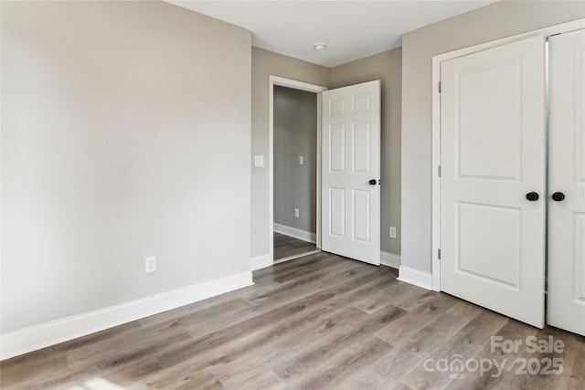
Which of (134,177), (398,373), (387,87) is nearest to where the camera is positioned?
(398,373)

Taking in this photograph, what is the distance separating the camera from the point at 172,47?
239 centimetres

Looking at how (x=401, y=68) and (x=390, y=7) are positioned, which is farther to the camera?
(x=401, y=68)

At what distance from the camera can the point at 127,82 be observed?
220 cm

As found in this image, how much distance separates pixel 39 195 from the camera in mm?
1904

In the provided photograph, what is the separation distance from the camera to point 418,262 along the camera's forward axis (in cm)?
295

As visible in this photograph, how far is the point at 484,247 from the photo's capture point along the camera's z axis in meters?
2.44

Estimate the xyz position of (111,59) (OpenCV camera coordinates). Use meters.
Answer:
(-1.23, -0.92, 2.12)

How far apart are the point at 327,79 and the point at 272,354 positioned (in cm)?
329

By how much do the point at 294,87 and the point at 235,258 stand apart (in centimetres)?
210

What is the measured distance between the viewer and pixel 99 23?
206 cm

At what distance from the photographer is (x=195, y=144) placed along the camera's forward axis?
2.55 metres

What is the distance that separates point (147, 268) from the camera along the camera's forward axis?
2361 mm

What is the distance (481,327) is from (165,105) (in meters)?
2.80

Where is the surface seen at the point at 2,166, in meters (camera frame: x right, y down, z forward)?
(-1.66, -0.16, 1.78)

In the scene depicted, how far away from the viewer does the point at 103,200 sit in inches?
83.8

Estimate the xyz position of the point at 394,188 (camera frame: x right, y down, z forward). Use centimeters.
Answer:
(113, -7, 345)

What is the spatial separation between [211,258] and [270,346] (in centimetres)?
102

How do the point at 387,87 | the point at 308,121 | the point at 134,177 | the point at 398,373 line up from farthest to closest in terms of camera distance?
the point at 308,121
the point at 387,87
the point at 134,177
the point at 398,373

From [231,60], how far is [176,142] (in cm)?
91

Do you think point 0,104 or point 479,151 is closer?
point 0,104

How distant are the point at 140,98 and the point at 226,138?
0.74m

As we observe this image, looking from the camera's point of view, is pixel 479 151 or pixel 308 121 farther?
pixel 308 121
